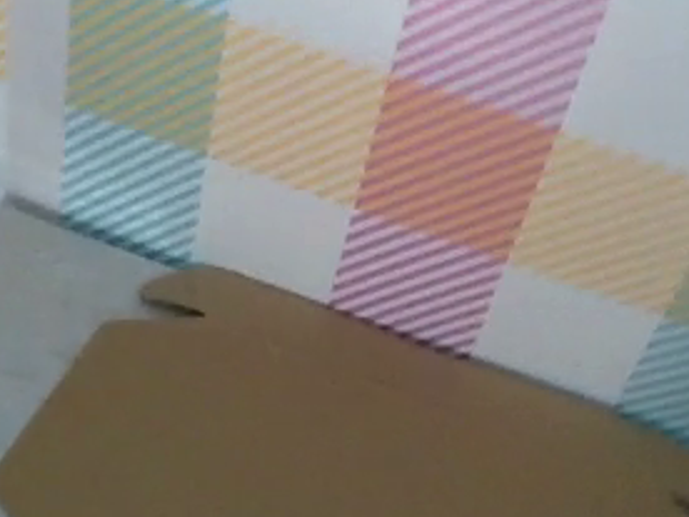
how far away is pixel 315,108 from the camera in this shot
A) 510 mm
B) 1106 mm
A
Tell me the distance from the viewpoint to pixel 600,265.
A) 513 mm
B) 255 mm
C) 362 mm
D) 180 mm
A
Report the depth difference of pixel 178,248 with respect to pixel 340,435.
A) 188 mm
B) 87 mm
B
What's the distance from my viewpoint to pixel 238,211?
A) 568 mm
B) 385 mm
A
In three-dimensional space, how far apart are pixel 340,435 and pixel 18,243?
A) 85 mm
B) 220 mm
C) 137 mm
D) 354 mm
B
